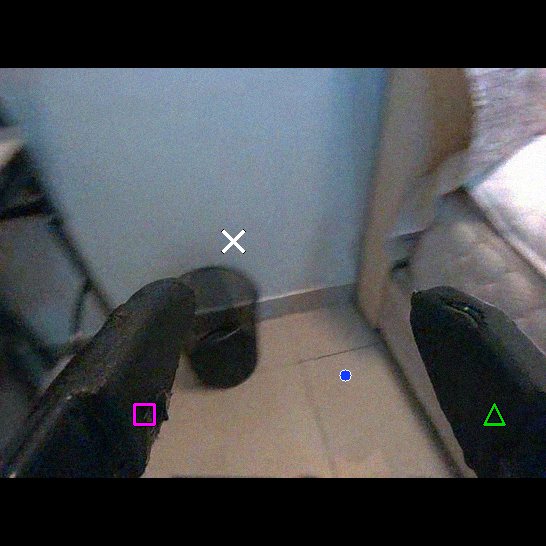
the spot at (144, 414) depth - 3 inches
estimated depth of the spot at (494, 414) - 3 inches
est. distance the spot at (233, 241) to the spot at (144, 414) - 34 inches
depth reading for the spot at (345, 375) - 38 inches
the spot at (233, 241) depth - 36 inches
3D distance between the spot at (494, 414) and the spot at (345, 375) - 37 inches
